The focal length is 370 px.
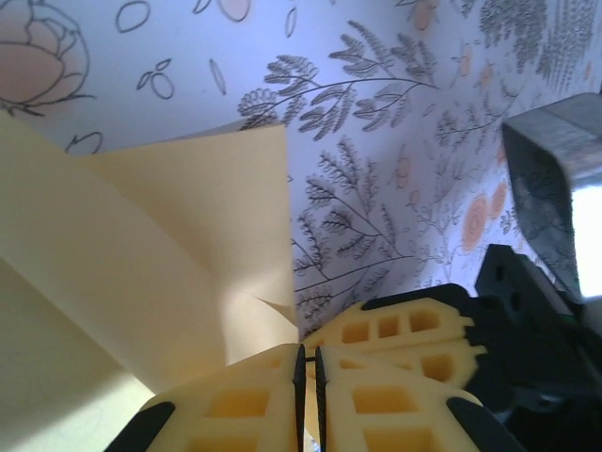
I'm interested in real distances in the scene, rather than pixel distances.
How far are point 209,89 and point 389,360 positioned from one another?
9.4 cm

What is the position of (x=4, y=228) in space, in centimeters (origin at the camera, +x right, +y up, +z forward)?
(-5.5, 0.0, 6.7)

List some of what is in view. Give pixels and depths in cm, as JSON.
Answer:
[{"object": "paper", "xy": [169, 245], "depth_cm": 9.1}]

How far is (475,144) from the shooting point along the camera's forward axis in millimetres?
211

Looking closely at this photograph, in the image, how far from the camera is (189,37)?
0.270 feet

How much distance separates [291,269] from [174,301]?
0.137 feet

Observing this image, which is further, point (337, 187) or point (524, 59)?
point (524, 59)

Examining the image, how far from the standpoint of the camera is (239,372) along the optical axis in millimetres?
74

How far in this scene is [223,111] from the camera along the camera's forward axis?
3.66 inches

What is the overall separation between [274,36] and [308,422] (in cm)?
12.0

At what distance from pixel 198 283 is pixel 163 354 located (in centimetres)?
2.1

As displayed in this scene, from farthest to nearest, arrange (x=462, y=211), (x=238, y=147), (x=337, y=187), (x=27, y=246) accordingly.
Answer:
(x=462, y=211) → (x=337, y=187) → (x=238, y=147) → (x=27, y=246)

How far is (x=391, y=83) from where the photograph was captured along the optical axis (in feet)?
0.461

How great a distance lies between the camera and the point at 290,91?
0.107 m

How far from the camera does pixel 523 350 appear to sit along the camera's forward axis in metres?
0.105

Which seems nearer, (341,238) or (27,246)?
(27,246)

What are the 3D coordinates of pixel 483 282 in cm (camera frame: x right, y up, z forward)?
(7.5, -2.3, 15.1)

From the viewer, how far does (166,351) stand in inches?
3.84
